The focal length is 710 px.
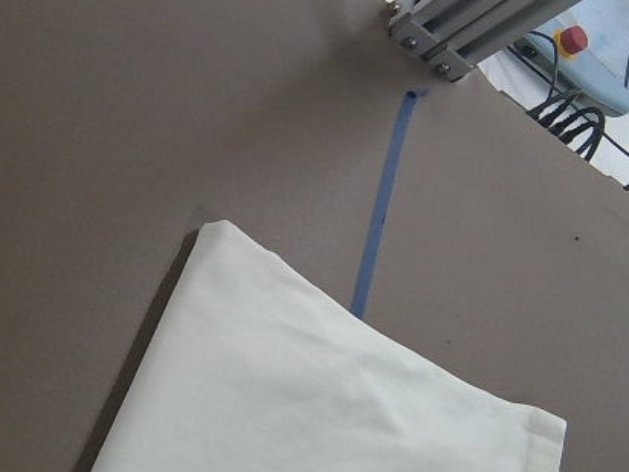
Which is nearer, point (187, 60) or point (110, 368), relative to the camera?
point (110, 368)

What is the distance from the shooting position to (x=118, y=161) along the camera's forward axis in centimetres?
35.6

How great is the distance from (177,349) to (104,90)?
0.138 m

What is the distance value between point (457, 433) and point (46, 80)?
0.310 meters

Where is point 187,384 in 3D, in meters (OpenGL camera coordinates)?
(-0.062, -0.072, -0.342)

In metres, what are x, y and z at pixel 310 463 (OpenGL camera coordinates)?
(-0.002, -0.119, -0.372)

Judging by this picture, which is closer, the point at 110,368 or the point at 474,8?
the point at 110,368

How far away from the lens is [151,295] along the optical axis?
1.136ft

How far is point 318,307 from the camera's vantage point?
40.3 cm

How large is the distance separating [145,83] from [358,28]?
0.571ft

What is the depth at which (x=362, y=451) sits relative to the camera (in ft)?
1.292

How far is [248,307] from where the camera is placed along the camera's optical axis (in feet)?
1.231

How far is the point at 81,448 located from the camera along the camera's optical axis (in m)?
0.306

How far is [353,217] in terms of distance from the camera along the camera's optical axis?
1.441 ft

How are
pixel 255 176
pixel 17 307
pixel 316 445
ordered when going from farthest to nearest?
1. pixel 255 176
2. pixel 316 445
3. pixel 17 307

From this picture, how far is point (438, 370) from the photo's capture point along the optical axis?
1.460 ft

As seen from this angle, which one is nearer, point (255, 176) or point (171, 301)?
point (171, 301)

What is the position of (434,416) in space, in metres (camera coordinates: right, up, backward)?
(0.072, -0.109, -0.432)

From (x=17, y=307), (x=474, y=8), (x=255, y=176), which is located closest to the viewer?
(x=17, y=307)

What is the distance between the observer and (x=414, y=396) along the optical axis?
427 mm

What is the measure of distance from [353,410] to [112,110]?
0.684ft

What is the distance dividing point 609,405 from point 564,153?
7.93 inches

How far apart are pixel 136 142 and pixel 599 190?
16.22 inches
